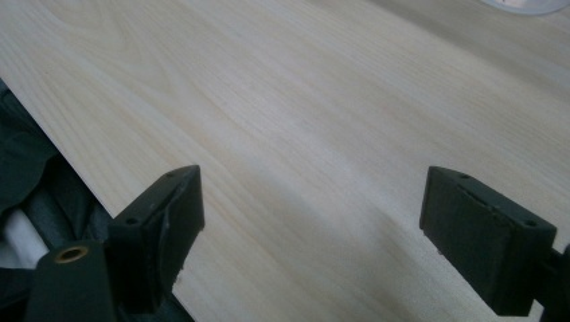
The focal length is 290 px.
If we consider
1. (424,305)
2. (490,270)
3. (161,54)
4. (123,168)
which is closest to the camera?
(490,270)

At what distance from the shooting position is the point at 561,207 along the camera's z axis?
119mm

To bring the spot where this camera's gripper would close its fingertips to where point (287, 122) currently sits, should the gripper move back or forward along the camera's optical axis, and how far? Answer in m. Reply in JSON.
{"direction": "forward", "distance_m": 0.032}

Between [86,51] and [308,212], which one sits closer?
[308,212]

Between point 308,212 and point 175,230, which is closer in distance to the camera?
point 175,230

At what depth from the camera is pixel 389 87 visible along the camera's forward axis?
147 mm

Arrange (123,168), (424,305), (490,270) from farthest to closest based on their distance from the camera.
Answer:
(123,168)
(424,305)
(490,270)

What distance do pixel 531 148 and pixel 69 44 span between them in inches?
10.15

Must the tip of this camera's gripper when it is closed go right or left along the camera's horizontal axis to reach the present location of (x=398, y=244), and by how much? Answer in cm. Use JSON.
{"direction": "right", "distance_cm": 3.8}

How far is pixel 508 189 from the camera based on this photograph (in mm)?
123

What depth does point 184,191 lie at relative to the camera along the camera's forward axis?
0.081 m

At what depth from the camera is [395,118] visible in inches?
5.52

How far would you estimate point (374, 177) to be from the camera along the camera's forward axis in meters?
0.130

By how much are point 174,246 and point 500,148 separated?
0.459ft

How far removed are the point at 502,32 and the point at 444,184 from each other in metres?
0.123

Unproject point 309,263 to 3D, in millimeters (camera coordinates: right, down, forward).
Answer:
(10, 42, 119)

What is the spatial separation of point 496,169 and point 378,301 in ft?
0.253

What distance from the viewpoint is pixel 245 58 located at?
16.2 centimetres

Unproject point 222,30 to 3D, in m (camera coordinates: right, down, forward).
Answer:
(-0.037, -0.077, 0.172)

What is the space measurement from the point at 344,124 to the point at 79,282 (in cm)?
11.8

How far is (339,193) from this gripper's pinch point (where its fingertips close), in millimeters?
24

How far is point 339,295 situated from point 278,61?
119mm

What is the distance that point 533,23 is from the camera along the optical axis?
154mm

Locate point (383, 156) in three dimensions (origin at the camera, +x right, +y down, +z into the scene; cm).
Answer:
(4.5, -0.2, 13.4)

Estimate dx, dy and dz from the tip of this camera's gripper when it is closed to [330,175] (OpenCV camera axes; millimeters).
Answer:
(12, 0, 20)

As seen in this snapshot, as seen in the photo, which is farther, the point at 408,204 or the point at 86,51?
the point at 86,51

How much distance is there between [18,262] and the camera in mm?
217
